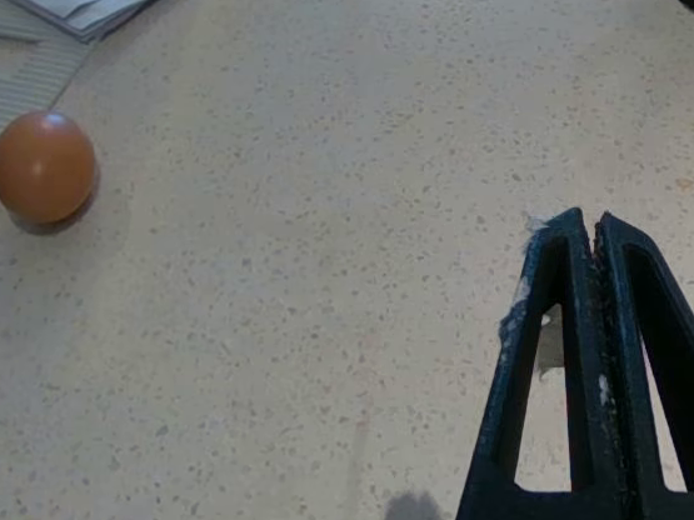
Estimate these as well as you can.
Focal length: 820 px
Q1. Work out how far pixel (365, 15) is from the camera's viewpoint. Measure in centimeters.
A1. ~49.4 cm

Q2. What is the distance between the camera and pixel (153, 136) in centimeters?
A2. ~46.1 cm

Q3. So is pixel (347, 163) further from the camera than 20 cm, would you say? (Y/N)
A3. Y

